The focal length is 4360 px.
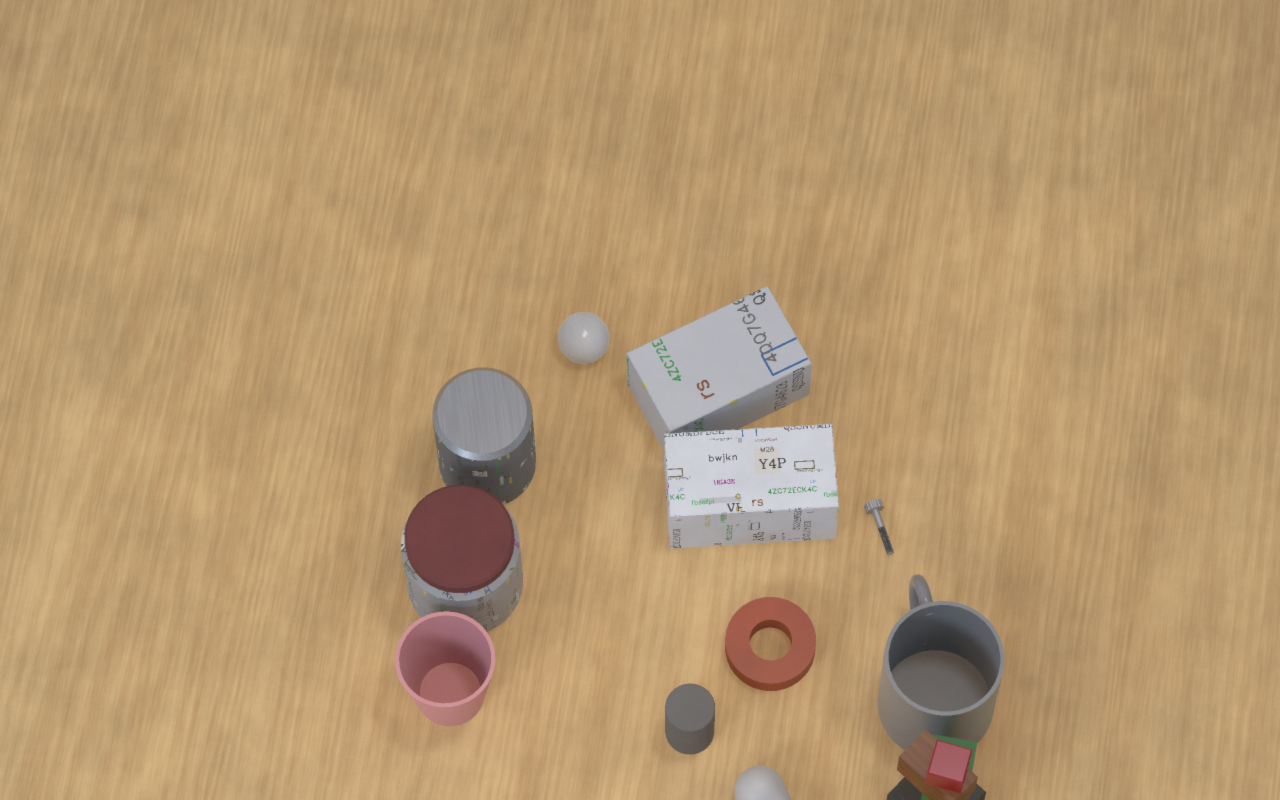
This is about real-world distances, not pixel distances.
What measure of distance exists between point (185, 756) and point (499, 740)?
23.4cm

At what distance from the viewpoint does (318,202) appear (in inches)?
134.05

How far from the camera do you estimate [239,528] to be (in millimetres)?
3307

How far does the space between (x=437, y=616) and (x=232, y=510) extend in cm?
21.4

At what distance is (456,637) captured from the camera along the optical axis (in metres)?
3.22

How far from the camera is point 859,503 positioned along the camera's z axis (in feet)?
10.87

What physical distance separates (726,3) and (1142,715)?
66.6 cm

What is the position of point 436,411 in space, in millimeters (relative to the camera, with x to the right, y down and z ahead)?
(-150, 9, 3224)

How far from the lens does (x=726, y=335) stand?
10.798ft

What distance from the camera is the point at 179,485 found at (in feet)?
10.89

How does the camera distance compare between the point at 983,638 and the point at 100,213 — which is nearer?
the point at 983,638

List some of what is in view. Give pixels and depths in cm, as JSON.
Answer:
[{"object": "cylinder", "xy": [689, 719], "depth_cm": 318.8}]

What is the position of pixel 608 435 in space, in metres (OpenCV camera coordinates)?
(-0.024, 0.027, 3.333)

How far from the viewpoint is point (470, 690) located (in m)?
3.25

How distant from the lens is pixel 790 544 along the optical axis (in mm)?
3300

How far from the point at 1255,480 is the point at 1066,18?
41.2 cm
